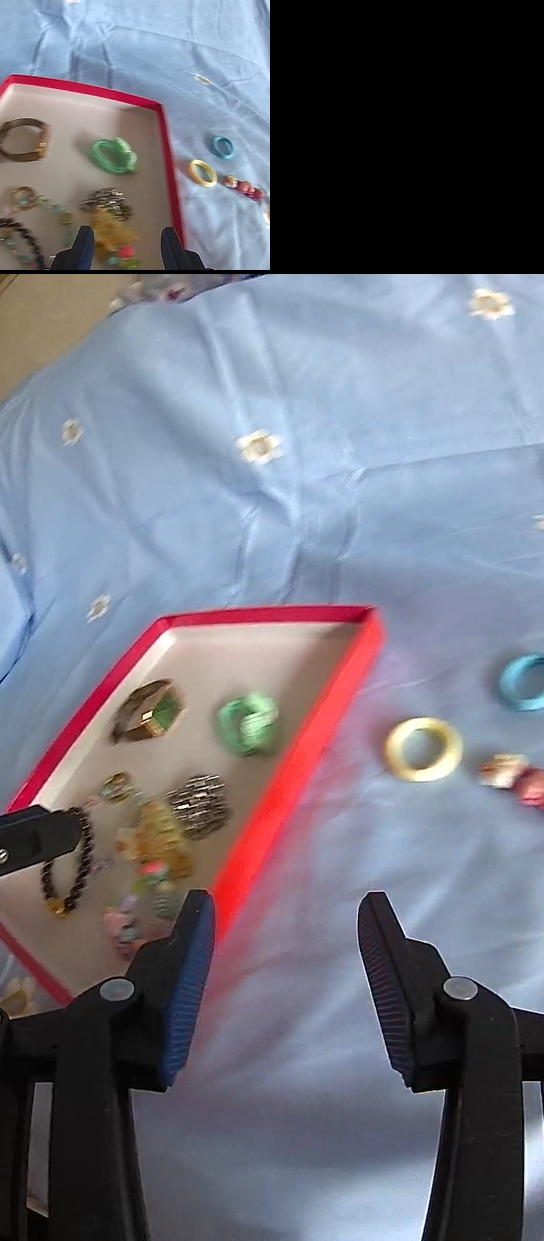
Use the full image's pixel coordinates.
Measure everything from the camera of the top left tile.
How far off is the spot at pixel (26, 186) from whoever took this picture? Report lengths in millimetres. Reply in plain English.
Looking through the camera, the spot at pixel (26, 186) is about 186 millimetres away.

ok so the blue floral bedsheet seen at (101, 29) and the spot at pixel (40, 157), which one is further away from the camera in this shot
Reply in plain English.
Looking at the blue floral bedsheet seen at (101, 29) and the spot at pixel (40, 157), the one further back is the blue floral bedsheet seen at (101, 29).

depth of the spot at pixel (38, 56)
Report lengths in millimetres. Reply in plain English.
From where the picture was taken, the spot at pixel (38, 56) is about 369 millimetres away.

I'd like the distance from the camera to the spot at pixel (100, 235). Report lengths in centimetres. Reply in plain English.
The spot at pixel (100, 235) is at a depth of 15.6 centimetres.

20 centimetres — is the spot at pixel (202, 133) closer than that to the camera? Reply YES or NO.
NO

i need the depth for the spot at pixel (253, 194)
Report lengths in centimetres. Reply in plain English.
The depth of the spot at pixel (253, 194) is 25.5 centimetres.

